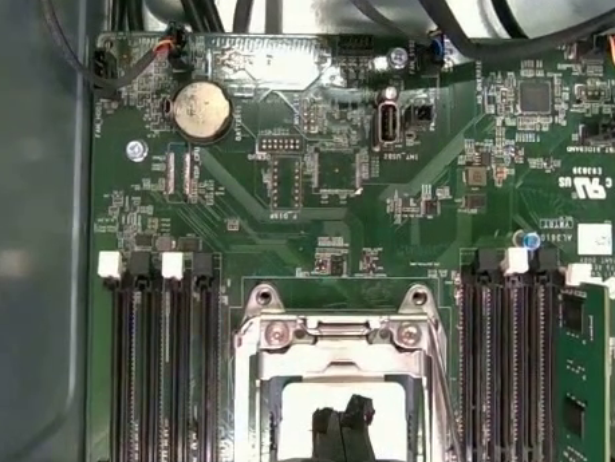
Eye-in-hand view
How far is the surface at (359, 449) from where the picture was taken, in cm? 13.3 cm from the camera.
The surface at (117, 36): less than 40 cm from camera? yes
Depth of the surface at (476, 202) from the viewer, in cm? Its depth is about 19.6 cm.
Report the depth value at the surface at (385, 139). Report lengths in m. 0.184 m.
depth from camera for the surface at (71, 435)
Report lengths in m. It's roughly 0.184 m from the lens.
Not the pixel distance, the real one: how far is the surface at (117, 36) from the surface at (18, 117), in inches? Estimated: 2.4 in.
